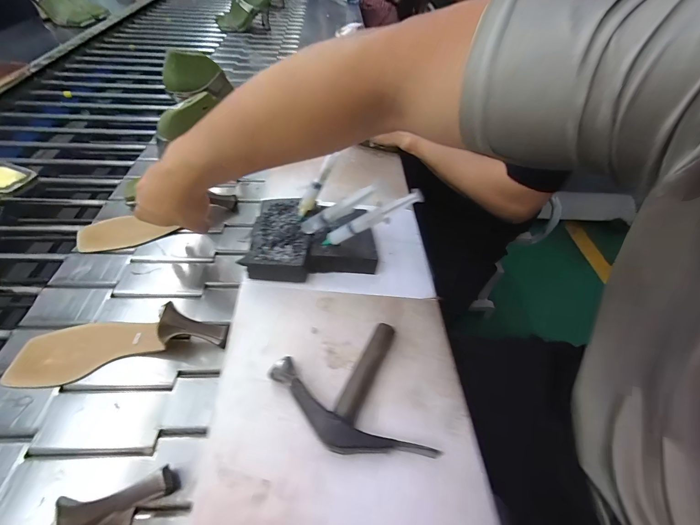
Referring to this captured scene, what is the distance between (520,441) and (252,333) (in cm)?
43.1

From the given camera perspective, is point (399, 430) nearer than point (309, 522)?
No

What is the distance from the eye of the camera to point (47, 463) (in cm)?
30.3

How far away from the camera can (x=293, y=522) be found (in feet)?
0.800

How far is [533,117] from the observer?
19.4cm

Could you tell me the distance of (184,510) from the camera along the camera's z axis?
284mm

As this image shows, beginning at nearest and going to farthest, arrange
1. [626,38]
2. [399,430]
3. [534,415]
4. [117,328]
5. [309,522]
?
[626,38] < [309,522] < [399,430] < [117,328] < [534,415]

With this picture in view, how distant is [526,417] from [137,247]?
670mm

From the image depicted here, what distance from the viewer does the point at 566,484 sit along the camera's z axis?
0.411 meters

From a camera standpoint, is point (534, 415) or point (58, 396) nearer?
point (58, 396)

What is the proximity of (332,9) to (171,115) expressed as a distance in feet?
4.200

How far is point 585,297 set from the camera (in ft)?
2.724

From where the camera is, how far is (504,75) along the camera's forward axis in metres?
0.190

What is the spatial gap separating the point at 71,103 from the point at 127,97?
137 millimetres

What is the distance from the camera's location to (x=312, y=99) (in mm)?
245

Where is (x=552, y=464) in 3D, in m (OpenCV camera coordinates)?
(0.289, 0.289, 0.429)

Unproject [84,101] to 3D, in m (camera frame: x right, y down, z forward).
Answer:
(-0.712, -0.432, 0.808)

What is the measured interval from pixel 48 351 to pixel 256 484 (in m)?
0.320

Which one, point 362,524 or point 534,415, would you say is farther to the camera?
point 534,415

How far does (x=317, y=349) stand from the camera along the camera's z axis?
0.337 m

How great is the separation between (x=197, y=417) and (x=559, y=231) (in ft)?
3.106

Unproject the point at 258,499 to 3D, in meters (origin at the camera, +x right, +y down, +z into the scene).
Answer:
(-0.076, 0.198, 0.251)

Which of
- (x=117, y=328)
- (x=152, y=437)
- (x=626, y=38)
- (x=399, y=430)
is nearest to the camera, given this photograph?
(x=626, y=38)
